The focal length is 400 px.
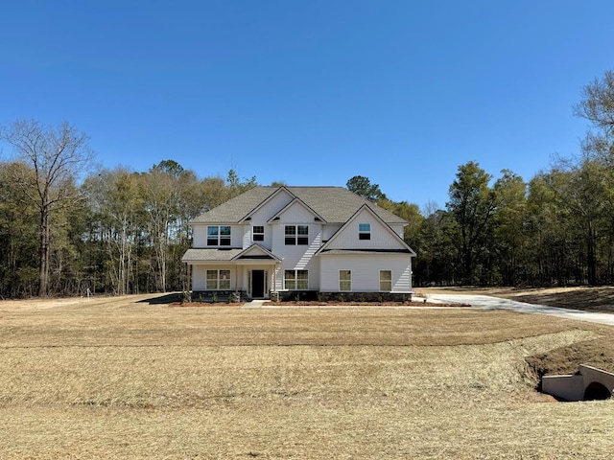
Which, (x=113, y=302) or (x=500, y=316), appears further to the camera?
(x=113, y=302)

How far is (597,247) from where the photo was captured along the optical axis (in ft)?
135

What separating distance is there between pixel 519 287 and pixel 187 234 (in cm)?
3546

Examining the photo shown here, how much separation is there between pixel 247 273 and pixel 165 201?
19.3 meters

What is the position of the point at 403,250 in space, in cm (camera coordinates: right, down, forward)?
(631, 135, 2602)

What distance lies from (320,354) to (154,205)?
3413cm

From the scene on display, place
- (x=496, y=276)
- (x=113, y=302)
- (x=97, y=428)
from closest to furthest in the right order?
(x=97, y=428) → (x=113, y=302) → (x=496, y=276)

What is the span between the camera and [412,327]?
1559cm

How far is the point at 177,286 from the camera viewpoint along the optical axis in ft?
143

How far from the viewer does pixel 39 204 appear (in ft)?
106

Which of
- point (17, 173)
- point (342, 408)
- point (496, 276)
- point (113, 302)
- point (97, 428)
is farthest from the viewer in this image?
point (496, 276)

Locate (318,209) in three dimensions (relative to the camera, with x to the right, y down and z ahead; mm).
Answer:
(815, -1523, 29344)

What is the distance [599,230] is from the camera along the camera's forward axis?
37.3 meters

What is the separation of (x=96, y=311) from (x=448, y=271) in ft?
158

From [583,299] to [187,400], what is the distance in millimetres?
24021

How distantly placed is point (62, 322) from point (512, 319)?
1890 centimetres

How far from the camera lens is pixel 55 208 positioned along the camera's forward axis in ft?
108

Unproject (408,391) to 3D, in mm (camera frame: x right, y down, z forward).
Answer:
(2500, 3992, 9812)

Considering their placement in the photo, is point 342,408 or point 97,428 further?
point 342,408

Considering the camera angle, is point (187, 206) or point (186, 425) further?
point (187, 206)

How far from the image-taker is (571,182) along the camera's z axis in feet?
115

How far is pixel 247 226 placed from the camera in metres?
27.8

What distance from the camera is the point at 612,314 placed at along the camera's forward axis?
17547mm
